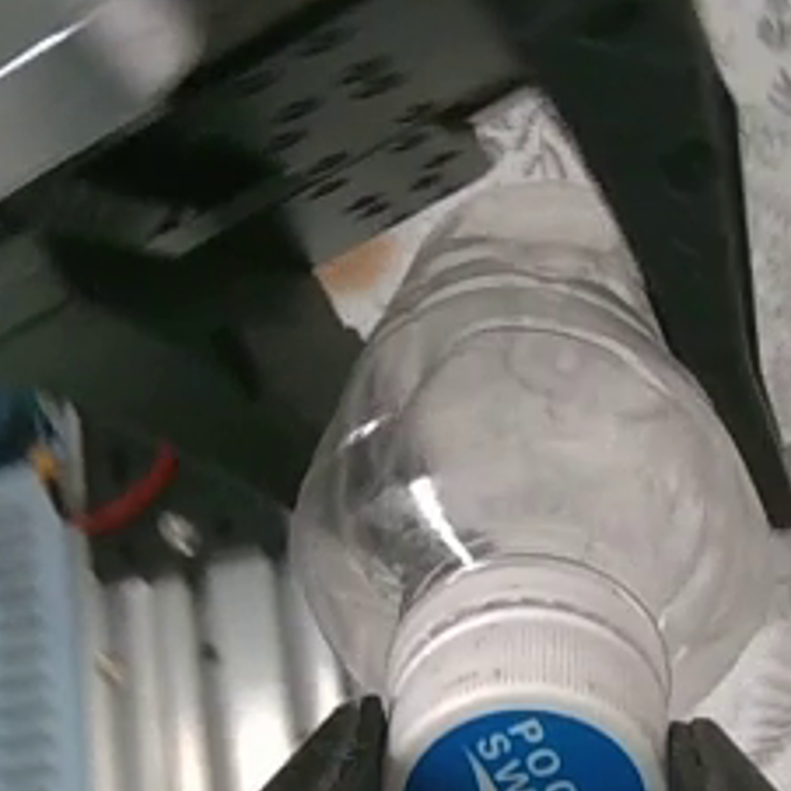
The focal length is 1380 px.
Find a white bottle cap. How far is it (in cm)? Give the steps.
Position in the image: (530, 659)
Edges: (391, 737), (664, 745)
Size in the image = sqrt((664 - 391)**2 + (745 - 737)**2) = 273 px
True size ~ 2.7 cm
Distance from the camera = focal length * true size / size in the image = 1380 * 2.7 / 273 = 13.6 cm
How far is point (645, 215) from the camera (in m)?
0.186
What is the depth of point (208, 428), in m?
0.200
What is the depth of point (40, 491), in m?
0.507
